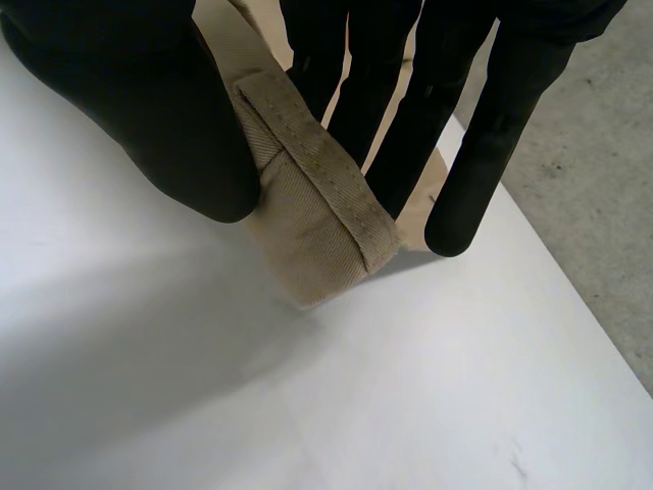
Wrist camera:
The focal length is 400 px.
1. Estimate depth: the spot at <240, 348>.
Roughly 0.206 metres.
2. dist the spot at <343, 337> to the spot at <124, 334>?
Roughly 0.127 metres.
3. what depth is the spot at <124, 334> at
Roughly 0.176 metres.
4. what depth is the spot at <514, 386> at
Roughly 0.350 metres.
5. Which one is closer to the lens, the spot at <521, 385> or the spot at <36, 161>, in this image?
The spot at <36, 161>.
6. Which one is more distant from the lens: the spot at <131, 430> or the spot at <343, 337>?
The spot at <343, 337>.
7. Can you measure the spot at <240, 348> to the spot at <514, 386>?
Roughly 0.265 metres.
